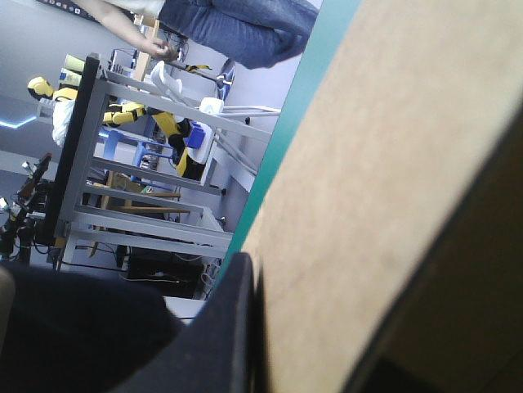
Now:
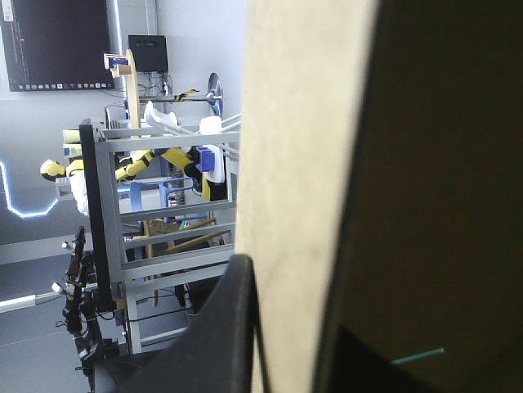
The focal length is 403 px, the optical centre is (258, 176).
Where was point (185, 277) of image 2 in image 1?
[131, 241]
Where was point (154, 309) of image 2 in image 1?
[88, 260]
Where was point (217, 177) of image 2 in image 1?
[199, 157]
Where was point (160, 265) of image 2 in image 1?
[110, 220]
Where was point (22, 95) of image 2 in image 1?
[37, 5]
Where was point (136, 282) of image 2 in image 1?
[81, 227]
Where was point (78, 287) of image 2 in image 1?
[24, 211]
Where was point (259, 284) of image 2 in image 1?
moved
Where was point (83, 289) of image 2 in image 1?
[28, 215]
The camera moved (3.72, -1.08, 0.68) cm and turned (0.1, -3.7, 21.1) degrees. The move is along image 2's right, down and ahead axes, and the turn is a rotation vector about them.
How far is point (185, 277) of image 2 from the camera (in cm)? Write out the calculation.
Match in image 1: (131, 241)
Lens distortion: small
With the camera's turn undone = (131, 241) rotated by (-0.1, 3.7, -21.1) degrees = (190, 277)
Parallax in x = 190 - 185 = 5 px, too small to triangulate
Estimated depth ~ 268.1 cm
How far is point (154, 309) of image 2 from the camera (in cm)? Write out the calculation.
Match in image 1: (88, 260)
Lens distortion: small
With the camera's turn undone = (88, 260) rotated by (-0.1, 3.7, -21.1) degrees = (158, 309)
Parallax in x = 158 - 154 = 4 px, too small to triangulate
Estimated depth ~ 313.6 cm
